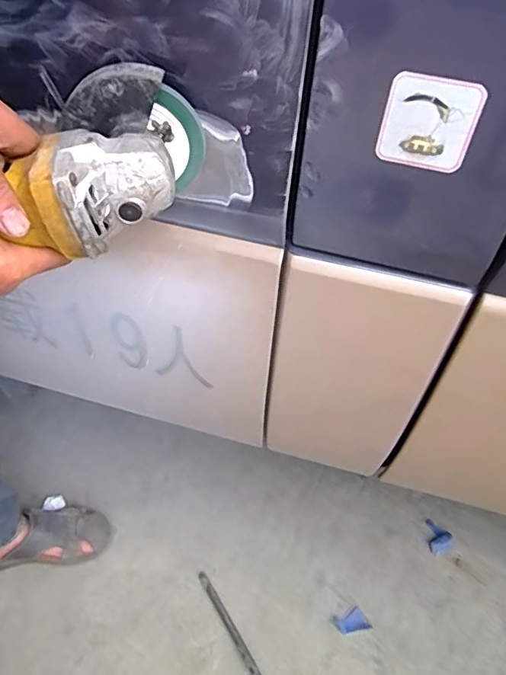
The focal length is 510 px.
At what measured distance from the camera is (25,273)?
0.35 m

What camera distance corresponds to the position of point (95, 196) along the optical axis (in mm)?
334

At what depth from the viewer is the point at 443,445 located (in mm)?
874

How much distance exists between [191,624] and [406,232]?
30.48 inches

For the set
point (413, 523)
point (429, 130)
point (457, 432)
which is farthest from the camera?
point (413, 523)

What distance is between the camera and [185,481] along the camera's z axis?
104.2cm

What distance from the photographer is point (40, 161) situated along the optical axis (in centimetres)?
32.0

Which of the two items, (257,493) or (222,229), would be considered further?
(257,493)

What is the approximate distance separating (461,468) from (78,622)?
70.5 cm

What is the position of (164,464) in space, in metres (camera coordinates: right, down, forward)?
(-0.187, 0.268, 1.070)

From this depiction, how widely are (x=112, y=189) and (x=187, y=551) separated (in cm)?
79.3

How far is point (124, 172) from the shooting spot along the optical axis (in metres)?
0.34

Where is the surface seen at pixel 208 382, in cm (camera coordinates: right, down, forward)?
(-5.6, 5.6, 63.3)

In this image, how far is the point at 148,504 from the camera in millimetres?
1018

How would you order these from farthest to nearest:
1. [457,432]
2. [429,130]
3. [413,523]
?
[413,523], [457,432], [429,130]

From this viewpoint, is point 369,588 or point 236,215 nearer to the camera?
point 236,215

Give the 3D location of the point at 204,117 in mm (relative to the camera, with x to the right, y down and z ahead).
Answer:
(-36, -166, 382)

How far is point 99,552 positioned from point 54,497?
0.17 meters

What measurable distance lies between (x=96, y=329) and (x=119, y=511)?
0.54 meters

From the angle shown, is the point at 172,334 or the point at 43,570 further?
the point at 43,570

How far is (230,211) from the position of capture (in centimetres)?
43.6

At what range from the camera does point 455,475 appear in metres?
0.83

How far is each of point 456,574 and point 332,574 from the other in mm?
234
